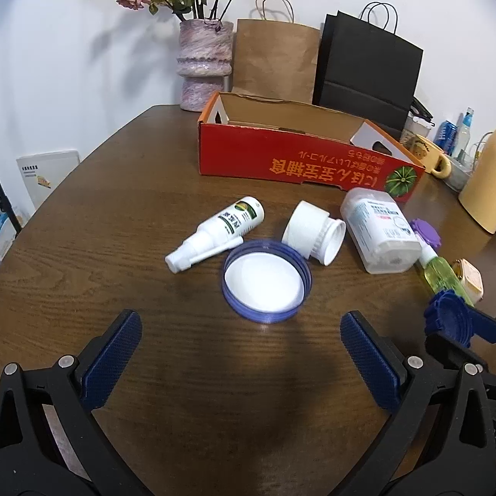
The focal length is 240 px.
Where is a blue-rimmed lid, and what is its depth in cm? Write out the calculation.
Position in the image: (266, 283)
Edges: (225, 261), (304, 300)
Size in pixels = √((304 − 225)² + (300 − 261)²) = 88 px
True size ≈ 6.8 cm
Depth = focal length × true size ÷ size in pixels = 240 × 6.8 ÷ 88 = 18.5 cm
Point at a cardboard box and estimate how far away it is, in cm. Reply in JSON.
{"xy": [249, 136], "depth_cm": 24.2}
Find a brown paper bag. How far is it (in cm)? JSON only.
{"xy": [274, 57], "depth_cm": 42.6}
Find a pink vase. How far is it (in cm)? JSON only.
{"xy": [204, 61], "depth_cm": 39.4}
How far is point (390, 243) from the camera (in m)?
0.17
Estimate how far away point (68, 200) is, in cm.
23.2
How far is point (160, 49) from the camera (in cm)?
44.9
